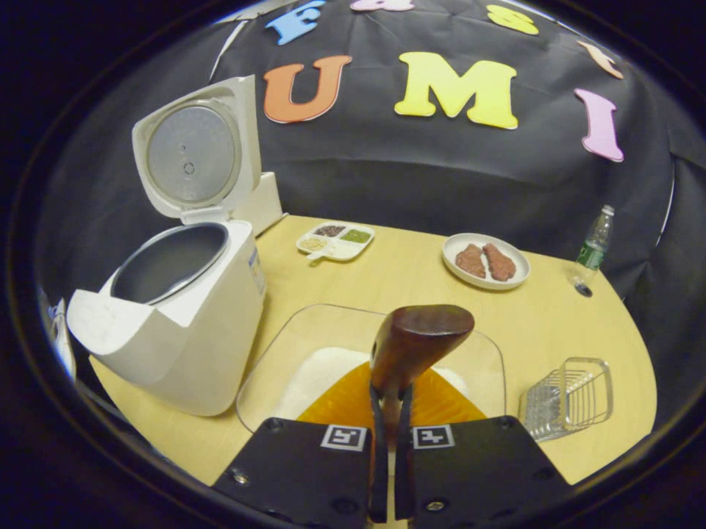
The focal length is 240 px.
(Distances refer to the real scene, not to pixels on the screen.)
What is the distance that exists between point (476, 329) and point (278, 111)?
863mm

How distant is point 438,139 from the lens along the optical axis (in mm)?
546

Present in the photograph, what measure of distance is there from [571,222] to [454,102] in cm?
56.1

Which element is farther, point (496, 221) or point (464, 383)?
point (496, 221)

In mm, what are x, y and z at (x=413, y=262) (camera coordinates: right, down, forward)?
(127, -5, 483)

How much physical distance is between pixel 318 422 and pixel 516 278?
48.4 cm

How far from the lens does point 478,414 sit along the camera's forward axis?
0.229 feet

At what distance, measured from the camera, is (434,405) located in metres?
0.082

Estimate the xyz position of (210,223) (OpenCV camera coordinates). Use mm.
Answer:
(-223, -71, 312)

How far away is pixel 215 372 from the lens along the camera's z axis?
0.186 m

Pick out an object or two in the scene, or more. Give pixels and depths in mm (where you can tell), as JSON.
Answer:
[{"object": "small wire basket", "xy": [567, 397]}, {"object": "wooden spoon", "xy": [412, 344], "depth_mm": 71}, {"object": "white rice cooker", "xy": [180, 322]}, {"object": "green-labelled bottle", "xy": [591, 247]}, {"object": "wooden table", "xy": [548, 322], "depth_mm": 297}, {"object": "clear glass dish", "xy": [482, 363]}]

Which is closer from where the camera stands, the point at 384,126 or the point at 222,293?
the point at 222,293

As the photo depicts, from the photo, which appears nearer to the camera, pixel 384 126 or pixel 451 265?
pixel 451 265

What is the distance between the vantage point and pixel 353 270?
465 mm

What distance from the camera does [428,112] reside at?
51.4 cm

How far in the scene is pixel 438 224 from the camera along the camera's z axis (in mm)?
671

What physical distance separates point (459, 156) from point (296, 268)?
0.544 metres

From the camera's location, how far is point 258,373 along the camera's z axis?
0.864 feet
